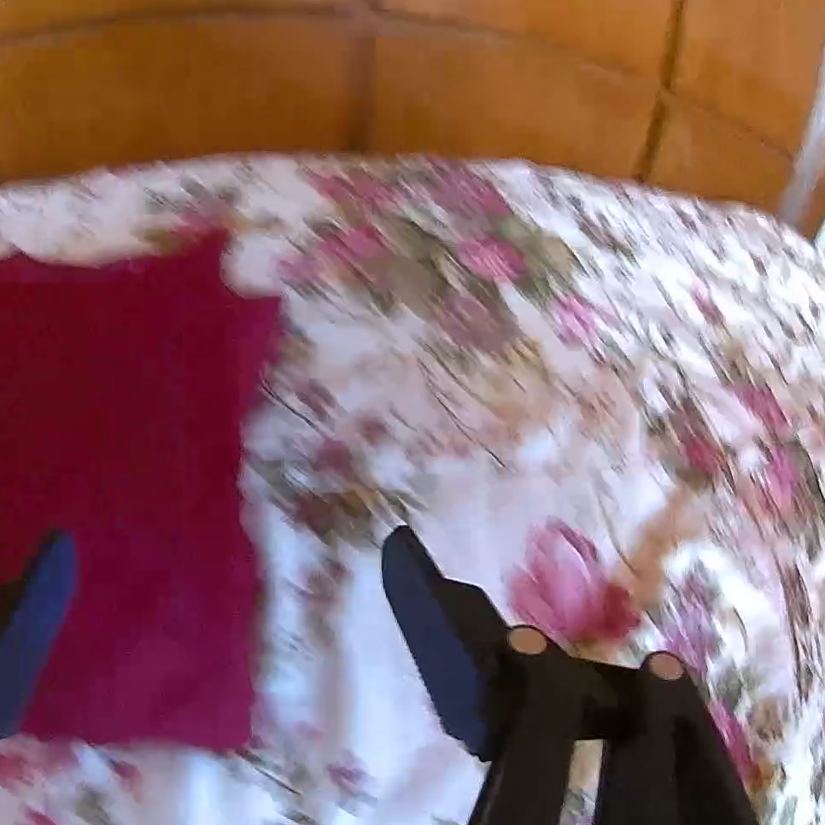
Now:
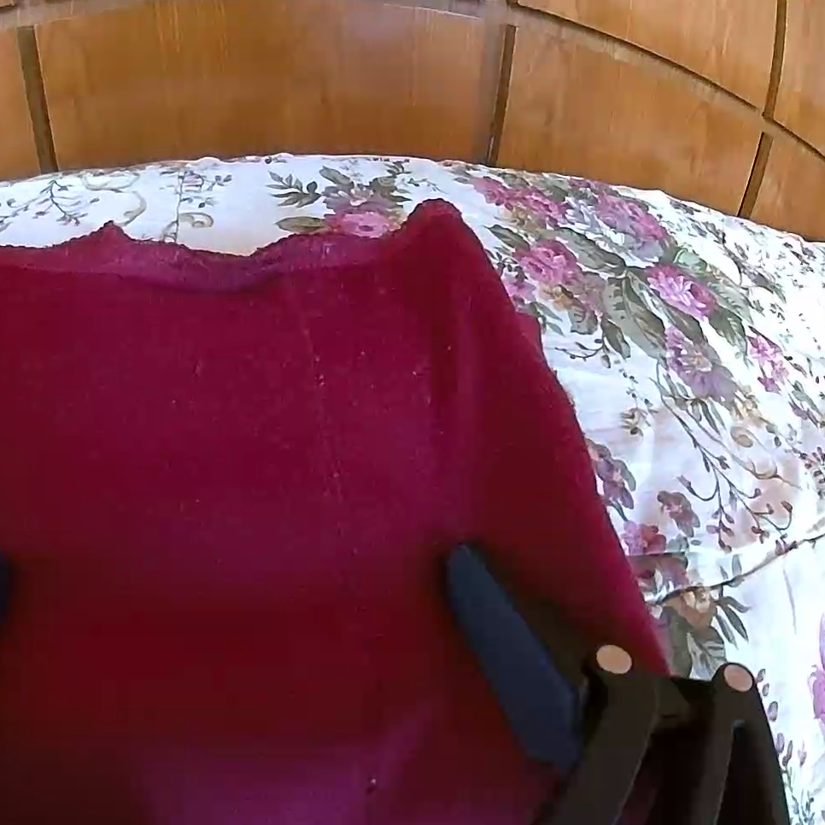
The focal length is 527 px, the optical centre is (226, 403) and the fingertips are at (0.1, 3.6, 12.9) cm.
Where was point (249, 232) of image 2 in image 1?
[113, 244]
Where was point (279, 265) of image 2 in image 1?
[102, 278]
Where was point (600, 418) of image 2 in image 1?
[335, 368]
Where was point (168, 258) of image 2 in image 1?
[51, 272]
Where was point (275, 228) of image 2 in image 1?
[132, 239]
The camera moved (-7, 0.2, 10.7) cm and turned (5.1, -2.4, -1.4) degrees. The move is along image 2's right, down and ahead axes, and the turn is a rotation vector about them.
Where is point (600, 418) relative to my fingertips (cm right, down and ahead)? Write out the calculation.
In image 1: (335, 368)
Lens distortion: too large to triangulate
Depth ≈ 15.9 cm
Right of the camera ≈ 13.9 cm
Down from the camera ≈ 0.6 cm
From the fingertips = (right, down, depth) - fingertips = (13.9, 0.6, 15.9) - (0.1, 3.6, 12.9) = (13.8, -3.0, 3.0) cm
Between the fingers? no
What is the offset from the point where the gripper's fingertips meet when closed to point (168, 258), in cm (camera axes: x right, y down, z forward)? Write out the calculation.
In image 1: (51, 272)
Lens distortion: too large to triangulate
Depth ≈ 17.2 cm
Right of the camera ≈ -2.0 cm
Down from the camera ≈ -4.9 cm
From the fingertips = (right, down, depth) - fingertips = (-2.0, -4.9, 17.2) - (0.1, 3.6, 12.9) = (-2.1, -8.5, 4.3) cm
Between the fingers? no
